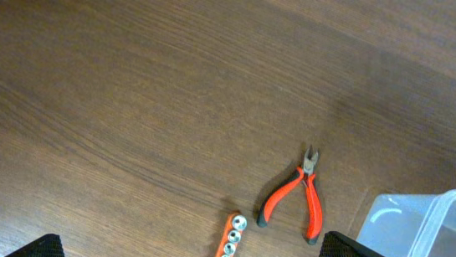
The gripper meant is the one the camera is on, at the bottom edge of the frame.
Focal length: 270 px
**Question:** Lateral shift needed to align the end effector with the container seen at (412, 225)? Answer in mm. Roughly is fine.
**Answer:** right 206

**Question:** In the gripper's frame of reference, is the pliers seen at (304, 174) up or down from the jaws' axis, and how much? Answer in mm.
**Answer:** down 94

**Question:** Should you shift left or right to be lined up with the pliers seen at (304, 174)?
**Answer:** right

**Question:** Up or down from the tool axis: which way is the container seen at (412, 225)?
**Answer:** down

